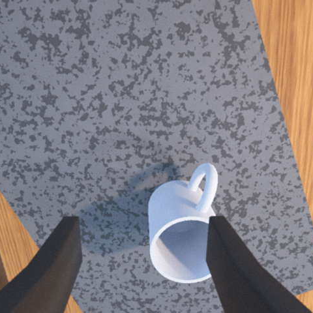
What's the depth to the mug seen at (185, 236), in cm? The depth is 28.5 centimetres.
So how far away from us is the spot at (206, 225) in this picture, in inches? Maybe 10.8 inches.
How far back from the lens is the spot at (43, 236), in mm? Roughly 292 millimetres from the viewpoint.
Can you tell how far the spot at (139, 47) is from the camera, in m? Roughly 0.235 metres from the viewpoint.
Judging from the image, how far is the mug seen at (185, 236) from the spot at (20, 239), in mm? 197 millimetres
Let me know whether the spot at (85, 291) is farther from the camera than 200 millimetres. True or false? True.
